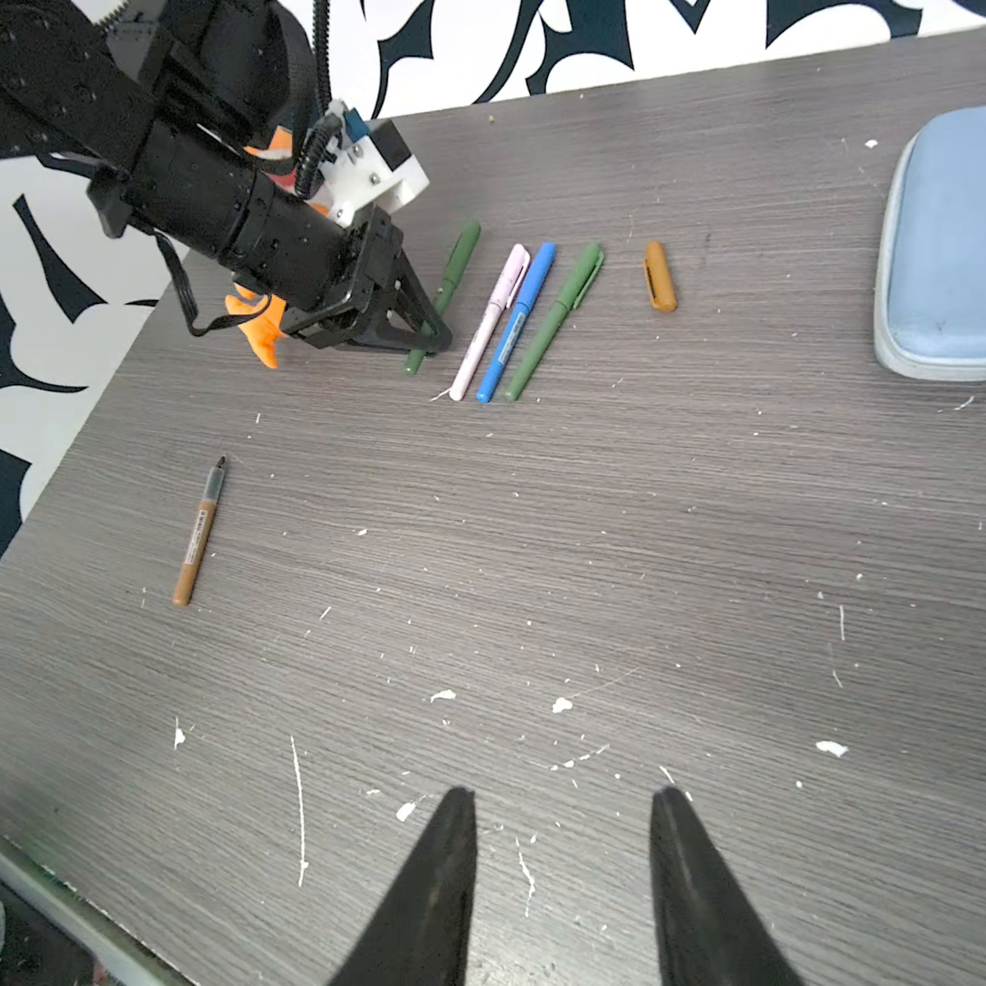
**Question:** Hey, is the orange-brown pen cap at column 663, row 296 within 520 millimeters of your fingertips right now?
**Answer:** yes

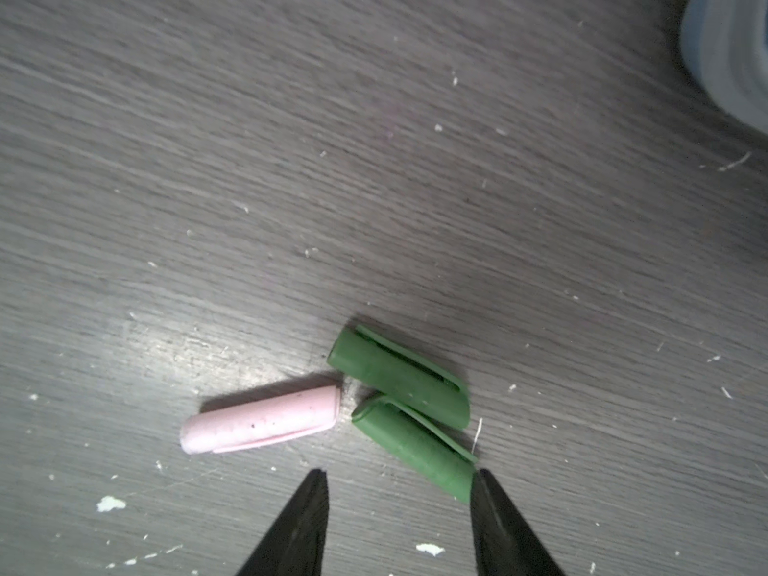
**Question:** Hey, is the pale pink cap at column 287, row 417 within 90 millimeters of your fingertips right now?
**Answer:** yes

